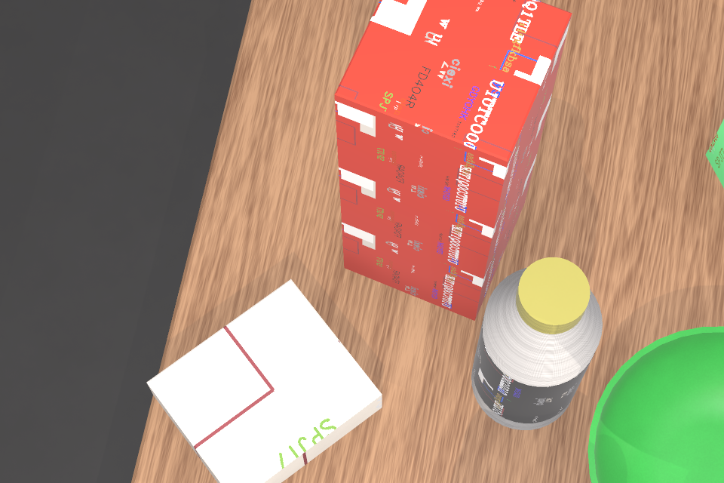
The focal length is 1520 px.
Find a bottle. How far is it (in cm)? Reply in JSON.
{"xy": [535, 344], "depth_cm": 65.3}
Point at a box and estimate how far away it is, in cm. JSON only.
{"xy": [443, 140], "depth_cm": 59.3}
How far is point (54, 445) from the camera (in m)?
1.400
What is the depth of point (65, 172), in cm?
149.5
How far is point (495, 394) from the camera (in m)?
0.721
